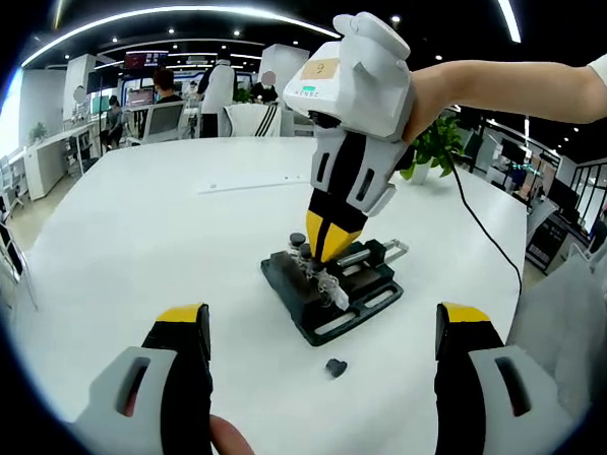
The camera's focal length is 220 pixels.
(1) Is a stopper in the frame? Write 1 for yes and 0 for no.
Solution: 1
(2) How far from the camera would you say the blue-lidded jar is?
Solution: There isn't a blue-lidded jar in this view.
